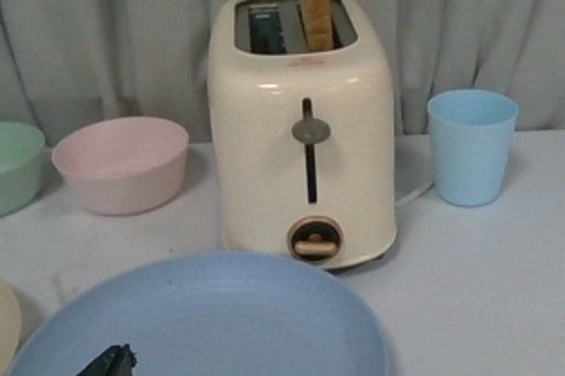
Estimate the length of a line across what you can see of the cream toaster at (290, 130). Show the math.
True span ≈ 12.6 cm
Endpoints: (213, 132), (393, 129)
Apparent span = sqrt((393 - 213)^2 + (132 - 129)^2) = 180 px
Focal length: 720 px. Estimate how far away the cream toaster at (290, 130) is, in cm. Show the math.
Depth = focal length * true span / apparent span = 720 * 12.6 / 180 = 50.4 cm
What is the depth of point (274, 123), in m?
0.473
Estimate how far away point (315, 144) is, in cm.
47.8
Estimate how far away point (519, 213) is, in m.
0.626
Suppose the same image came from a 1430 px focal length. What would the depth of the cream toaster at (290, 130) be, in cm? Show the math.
Depth = focal length * true span / apparent span = 1430 * 12.6 / 180 = 100.1 cm
